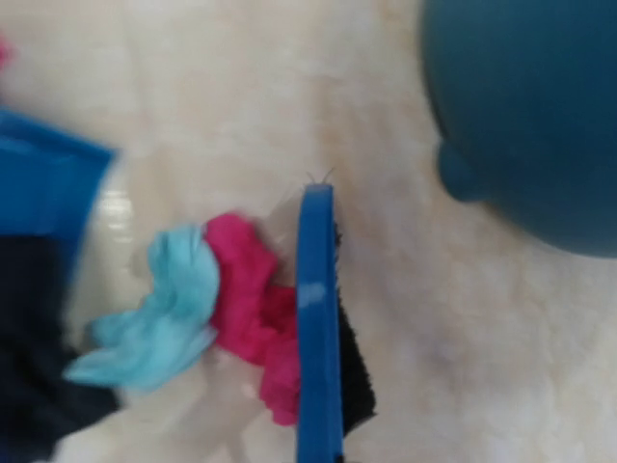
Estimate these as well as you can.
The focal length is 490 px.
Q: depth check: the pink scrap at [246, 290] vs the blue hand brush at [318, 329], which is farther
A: The pink scrap
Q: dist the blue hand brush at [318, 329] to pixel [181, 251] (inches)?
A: 2.6 inches
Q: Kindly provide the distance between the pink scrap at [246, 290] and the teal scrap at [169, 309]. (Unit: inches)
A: 1.1 inches
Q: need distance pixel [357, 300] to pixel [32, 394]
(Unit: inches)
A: 5.1 inches
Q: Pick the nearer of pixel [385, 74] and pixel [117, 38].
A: Pixel [117, 38]
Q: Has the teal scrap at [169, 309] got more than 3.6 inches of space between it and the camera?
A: Yes
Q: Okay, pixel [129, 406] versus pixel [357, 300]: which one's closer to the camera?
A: Pixel [129, 406]
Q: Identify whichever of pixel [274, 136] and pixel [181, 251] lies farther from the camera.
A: Pixel [274, 136]
